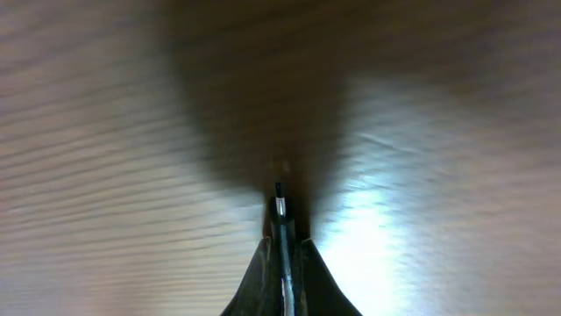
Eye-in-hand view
Q: Between point 163,246 and point 24,39, what's the distance?
(A) 74 mm
(B) 45 mm
A: (A)
Q: How far from point 380,74 is point 146,197?
(A) 8 mm
(B) 78 mm
(C) 17 mm
(D) 37 mm
A: (B)
Q: Tell me the distance between point 24,56 and point 388,200.
(A) 103 mm
(B) 11 mm
(C) 49 mm
(D) 23 mm
A: (A)
Q: Looking at this photo, is point 146,197 farther from the camera than point 380,74?
(A) No
(B) Yes
A: (B)
Q: Give me the range from the camera to point 24,56.
(A) 135 mm
(B) 36 mm
(C) 19 mm
(D) 70 mm
A: (D)
